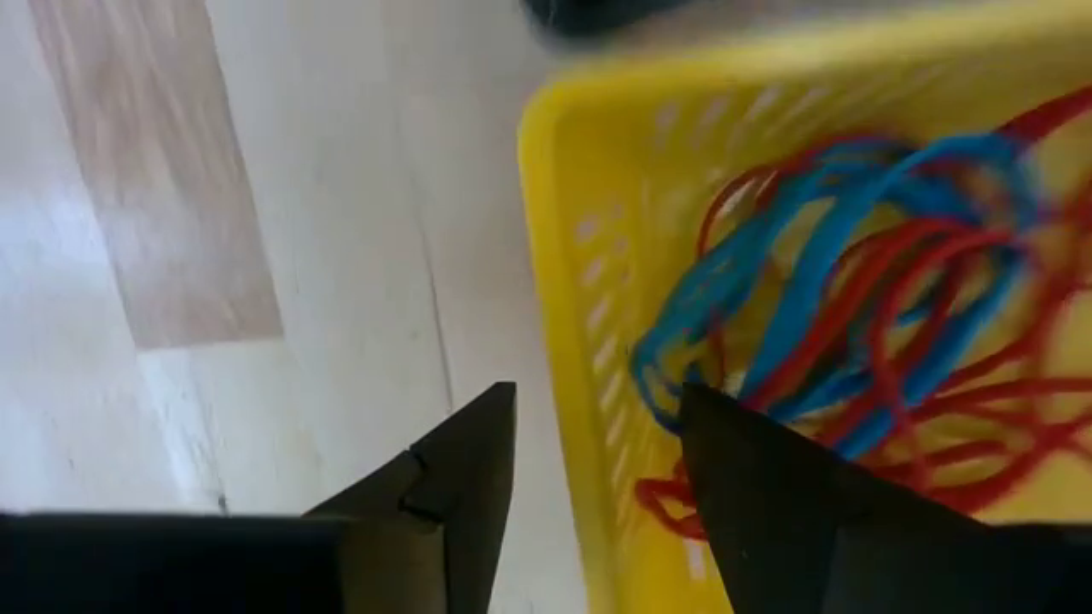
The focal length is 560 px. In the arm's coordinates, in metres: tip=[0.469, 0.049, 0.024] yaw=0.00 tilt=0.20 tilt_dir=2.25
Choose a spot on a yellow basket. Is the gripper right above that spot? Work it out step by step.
Yellow basket: pixel (580, 341)
Where the gripper would land: (602, 404)
Error right in the picture ≈ -0.003 m
Error up in the picture ≈ 0.020 m
Picture right, in the arm's axes = (cos(yaw), sin(yaw)) = (cos(0.00), sin(0.00)) = (1.000, 0.000)
Picture up, in the arm's axes = (-sin(yaw), cos(yaw)) = (0.000, 1.000)
Move = error right × picture right + error up × picture up = -0.003 × (1.000, 0.000) + 0.020 × (0.000, 1.000) = (-0.003, 0.020) m
Goal = tip + move = (0.469, 0.049) + (-0.003, 0.020) = (0.466, 0.069) m
Distance to move = √((-0.003)² + 0.020²) = 0.02022 m
Lined up (within 0.02 m)? 0.02022 ≥ 0.02, so no
